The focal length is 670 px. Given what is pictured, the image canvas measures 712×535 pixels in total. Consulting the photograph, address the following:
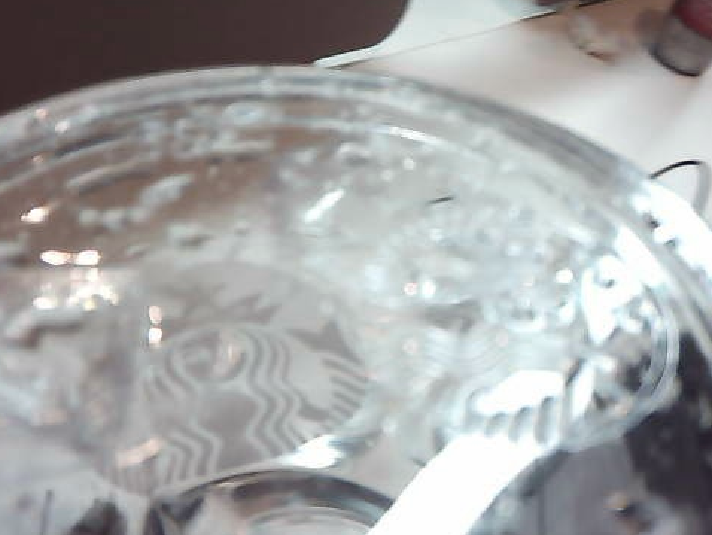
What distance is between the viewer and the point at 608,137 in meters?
0.610

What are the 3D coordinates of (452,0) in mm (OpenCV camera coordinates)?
(105, -291, 733)

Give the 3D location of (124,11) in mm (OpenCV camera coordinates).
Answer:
(-133, -147, 392)

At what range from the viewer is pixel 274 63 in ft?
1.663

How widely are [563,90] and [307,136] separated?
1.512 feet

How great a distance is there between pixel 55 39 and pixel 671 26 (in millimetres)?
637

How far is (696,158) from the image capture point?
2.047 feet

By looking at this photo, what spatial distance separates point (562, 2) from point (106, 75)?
1.751 ft

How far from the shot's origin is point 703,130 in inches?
26.29

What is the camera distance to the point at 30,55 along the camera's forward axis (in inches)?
14.78

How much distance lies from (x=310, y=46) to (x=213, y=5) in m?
0.104

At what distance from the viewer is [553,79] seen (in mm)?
664

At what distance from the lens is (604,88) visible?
2.220 feet

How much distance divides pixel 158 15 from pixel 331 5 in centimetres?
14.3

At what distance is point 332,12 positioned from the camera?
20.01 inches

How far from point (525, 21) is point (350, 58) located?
0.262 m

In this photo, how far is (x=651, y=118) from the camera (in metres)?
0.657

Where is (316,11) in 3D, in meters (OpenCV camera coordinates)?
(-0.029, -0.188, 0.495)
